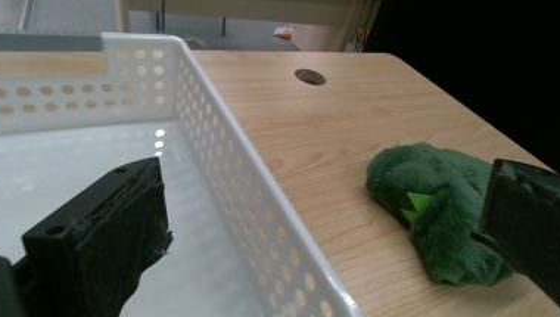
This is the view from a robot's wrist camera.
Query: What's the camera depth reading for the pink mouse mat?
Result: Not in this picture.
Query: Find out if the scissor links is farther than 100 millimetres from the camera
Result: Scissor links not visible.
Query: Depth reading at the green plush toy?
Result: ~257 millimetres.
Query: Could you estimate how far pixel (419, 316) is from the camera?
Result: ~227 millimetres.
